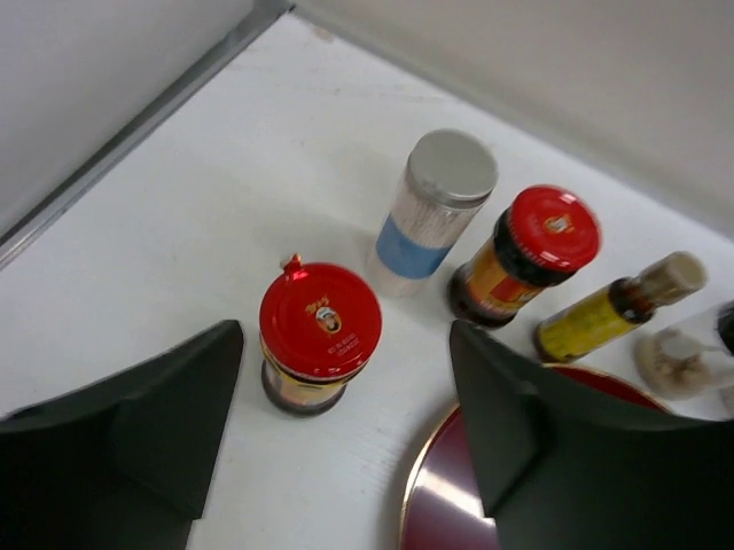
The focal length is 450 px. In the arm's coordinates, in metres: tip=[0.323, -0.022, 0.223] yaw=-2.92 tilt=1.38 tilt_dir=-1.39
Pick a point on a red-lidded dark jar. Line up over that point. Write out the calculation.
Red-lidded dark jar: pixel (546, 237)
Spot straight below the gripper: (290, 435)
Gap right in the picture ≈ 0.147 m
Gap up in the picture ≈ 0.107 m
Picture right, in the arm's axes = (cos(yaw), sin(yaw)) = (cos(-2.92), sin(-2.92)) = (-0.976, -0.220)
Picture up, in the arm's axes = (-sin(yaw), cos(yaw)) = (0.220, -0.976)
Move = gap right × picture right + gap up × picture up = 0.147 × (-0.976, -0.220) + 0.107 × (0.220, -0.976) = (-0.120, -0.137) m
Target = tip + move = (0.323, -0.022) + (-0.120, -0.137) = (0.203, -0.159) m
Distance to move = √((-0.120)² + (-0.137)²) = 0.182 m
Lined up to begin with (within 0.02 m)? 0.182 ≥ 0.02, so no
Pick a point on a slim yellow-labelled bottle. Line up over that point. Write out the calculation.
Slim yellow-labelled bottle: pixel (625, 304)
Spot straight below the gripper: (290, 435)
Gap right in the picture ≈ 0.219 m
Gap up in the picture ≈ 0.078 m
Picture right, in the arm's axes = (cos(yaw), sin(yaw)) = (cos(-2.92), sin(-2.92)) = (-0.976, -0.220)
Picture up, in the arm's axes = (-sin(yaw), cos(yaw)) = (0.220, -0.976)
Move = gap right × picture right + gap up × picture up = 0.219 × (-0.976, -0.220) + 0.078 × (0.220, -0.976) = (-0.197, -0.124) m
Target = tip + move = (0.323, -0.022) + (-0.197, -0.124) = (0.126, -0.146) m
Distance to move = √((-0.197)² + (-0.124)²) = 0.233 m
Lined up to begin with (within 0.02 m)? 0.233 ≥ 0.02, so no
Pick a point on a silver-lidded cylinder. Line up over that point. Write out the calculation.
Silver-lidded cylinder: pixel (450, 177)
Spot straight below the gripper: (290, 435)
Gap right in the picture ≈ 0.076 m
Gap up in the picture ≈ 0.134 m
Picture right, in the arm's axes = (cos(yaw), sin(yaw)) = (cos(-2.92), sin(-2.92)) = (-0.976, -0.220)
Picture up, in the arm's axes = (-sin(yaw), cos(yaw)) = (0.220, -0.976)
Move = gap right × picture right + gap up × picture up = 0.076 × (-0.976, -0.220) + 0.134 × (0.220, -0.976) = (-0.045, -0.148) m
Target = tip + move = (0.323, -0.022) + (-0.045, -0.148) = (0.278, -0.170) m
Distance to move = √((-0.045)² + (-0.148)²) = 0.155 m
Lined up to begin with (within 0.02 m)? 0.155 ≥ 0.02, so no
